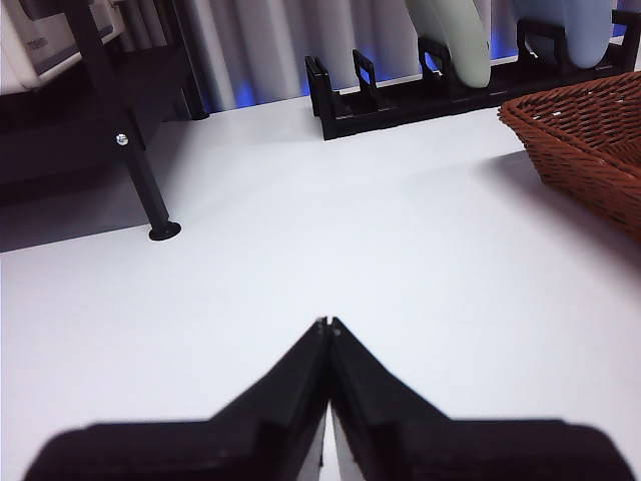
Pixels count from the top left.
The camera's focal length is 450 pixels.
Estimate the distance between the camera and the smooth white tabletop seen at [299, 241].
1: 14.9 inches 2: 4.1 inches 3: 28.4 inches 4: 7.8 inches
1: 14.9 inches

Camera distance of the point at [612, 358]?
1: 9.5 inches 2: 17.5 inches 3: 5.1 inches 4: 2.8 inches
1: 9.5 inches

Depth estimate for the point at [586, 92], please.
1: 33.4 inches 2: 16.4 inches
2: 16.4 inches

What distance separates the point at [56, 194] from the camera?
1: 5.1 inches 2: 42.2 inches 3: 10.3 inches 4: 20.8 inches
4: 20.8 inches

Between the smooth white tabletop seen at [299, 241] and the black slotted rack seen at [401, 95], how far is it?
1: 7.9 inches 2: 12.4 inches
2: 12.4 inches

how far is it the point at [24, 135] to the point at [102, 232]
1: 4.8 inches 2: 9.5 inches
1: 4.8 inches

